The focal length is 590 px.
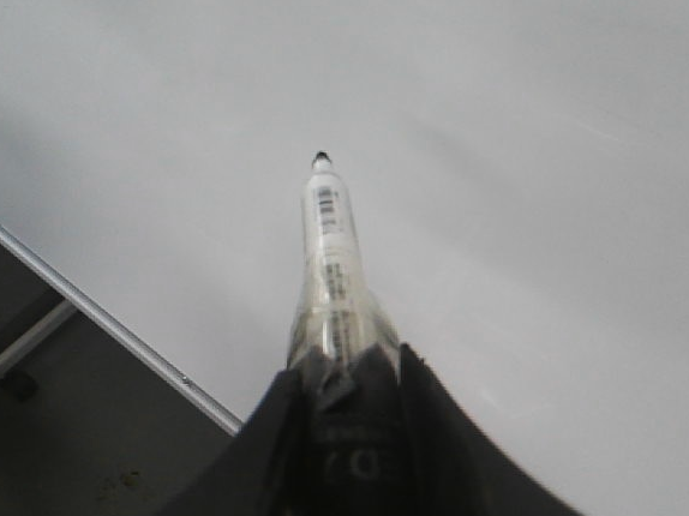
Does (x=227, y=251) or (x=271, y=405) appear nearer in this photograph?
(x=271, y=405)

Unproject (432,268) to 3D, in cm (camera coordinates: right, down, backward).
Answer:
(4.8, 0.6, -32.1)

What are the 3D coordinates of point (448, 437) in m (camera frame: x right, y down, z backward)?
(0.015, 0.026, -0.086)

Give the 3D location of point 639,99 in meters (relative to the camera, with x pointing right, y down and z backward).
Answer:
(0.122, -0.066, -0.246)

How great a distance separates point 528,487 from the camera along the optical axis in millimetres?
74

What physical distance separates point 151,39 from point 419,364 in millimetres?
342

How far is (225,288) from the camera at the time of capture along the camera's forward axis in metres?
0.413

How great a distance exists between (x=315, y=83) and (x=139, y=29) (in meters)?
0.139

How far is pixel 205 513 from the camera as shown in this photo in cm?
7.0

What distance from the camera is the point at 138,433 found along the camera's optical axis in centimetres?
113.9

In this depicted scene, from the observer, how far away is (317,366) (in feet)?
0.365

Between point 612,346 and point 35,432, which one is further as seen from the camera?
point 35,432

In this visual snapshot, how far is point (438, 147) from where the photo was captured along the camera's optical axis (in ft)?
0.982

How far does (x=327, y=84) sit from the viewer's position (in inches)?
12.74

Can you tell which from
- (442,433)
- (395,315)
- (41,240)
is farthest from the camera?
(41,240)

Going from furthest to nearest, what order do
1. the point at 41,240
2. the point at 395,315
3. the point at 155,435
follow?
the point at 155,435
the point at 41,240
the point at 395,315

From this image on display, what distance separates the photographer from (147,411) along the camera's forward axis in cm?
116.4

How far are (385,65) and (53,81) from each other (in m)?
0.281

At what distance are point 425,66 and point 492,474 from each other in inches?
9.75

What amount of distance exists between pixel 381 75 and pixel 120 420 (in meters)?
1.046

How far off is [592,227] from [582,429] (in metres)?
0.104

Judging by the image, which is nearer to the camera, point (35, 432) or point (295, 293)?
point (295, 293)

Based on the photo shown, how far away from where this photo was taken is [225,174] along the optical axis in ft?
1.256
